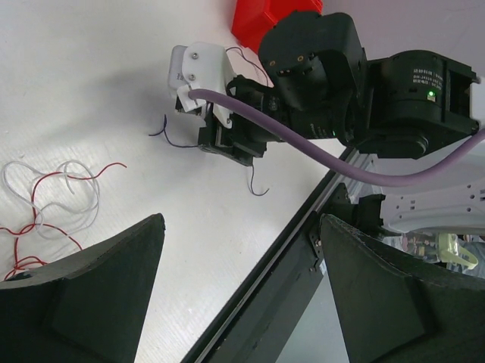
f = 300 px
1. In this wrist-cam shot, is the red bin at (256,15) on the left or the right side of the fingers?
right
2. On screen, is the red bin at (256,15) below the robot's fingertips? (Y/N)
N
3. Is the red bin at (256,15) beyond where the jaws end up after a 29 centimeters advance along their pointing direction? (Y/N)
Y
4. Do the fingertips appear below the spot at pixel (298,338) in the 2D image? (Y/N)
N
